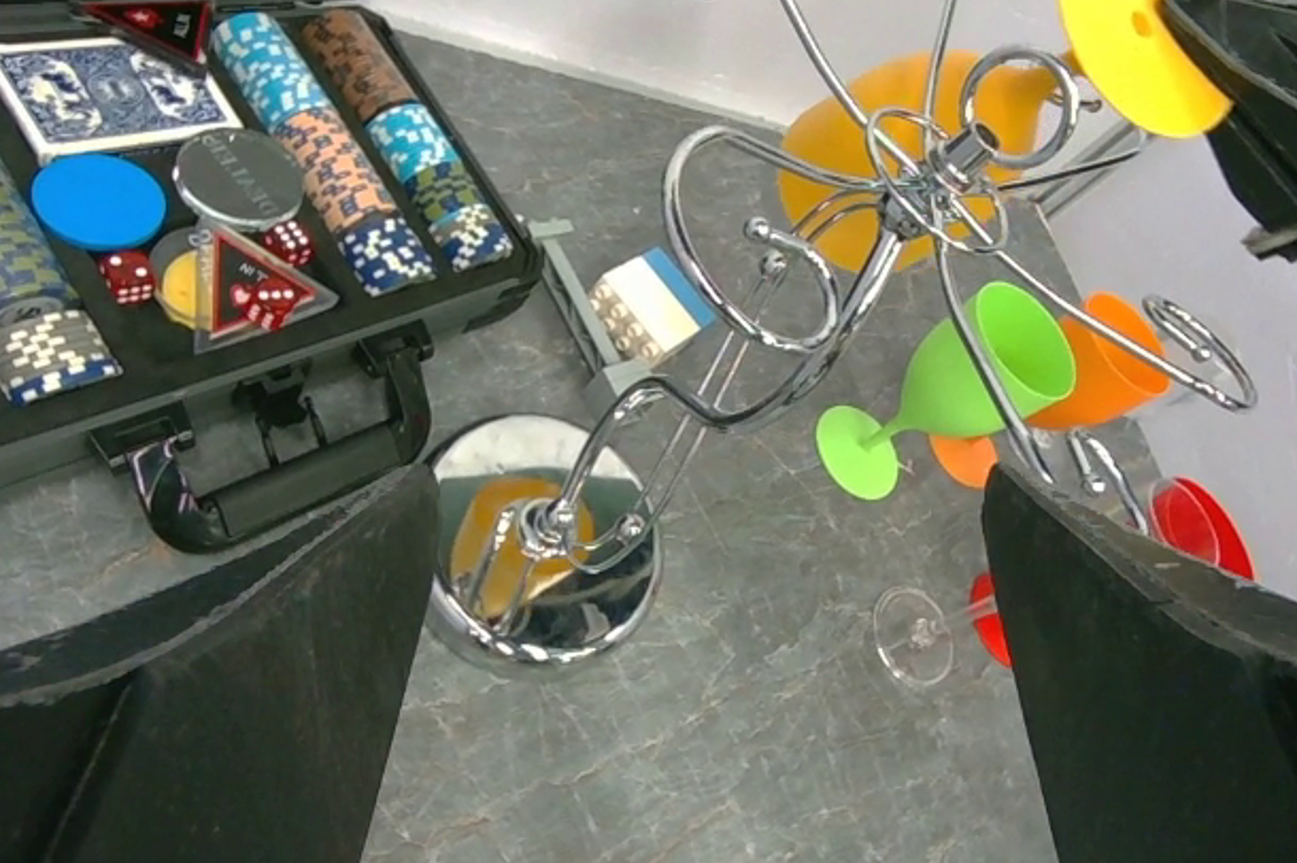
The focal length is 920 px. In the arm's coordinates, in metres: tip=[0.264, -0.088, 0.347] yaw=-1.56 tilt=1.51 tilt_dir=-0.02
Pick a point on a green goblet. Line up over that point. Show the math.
Green goblet: pixel (949, 409)
Where the gripper would land: (319, 822)
Gap right in the picture ~ 0.296 m
Gap up in the picture ~ 0.244 m
Picture right, in the arm's axes = (cos(yaw), sin(yaw)) = (cos(-1.56), sin(-1.56)) = (0.011, -1.000)
Picture up, in the arm's axes = (-sin(yaw), cos(yaw)) = (1.000, 0.011)
Move = gap right * picture right + gap up * picture up = 0.296 * (0.011, -1.000) + 0.244 * (1.000, 0.011) = (0.247, -0.293) m
New position = tip + move = (0.264, -0.088) + (0.247, -0.293) = (0.511, -0.381) m
Length of the move = sqrt(0.247**2 + (-0.293)**2) = 0.383 m
Already lined up (within 0.02 m)? 0.383 >= 0.02, so no
